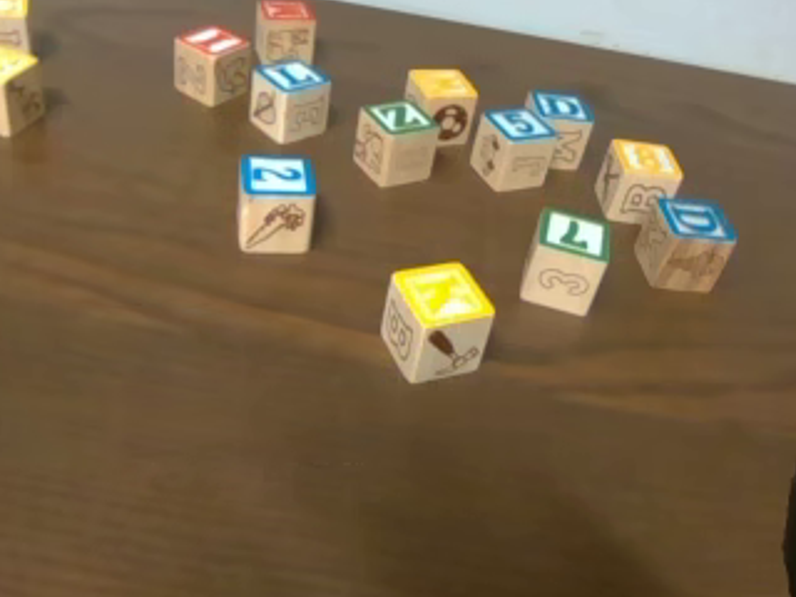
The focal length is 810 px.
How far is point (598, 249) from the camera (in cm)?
33.4
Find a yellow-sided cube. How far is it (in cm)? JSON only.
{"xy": [439, 314], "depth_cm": 29.0}
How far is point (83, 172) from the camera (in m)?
0.38
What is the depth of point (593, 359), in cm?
32.9
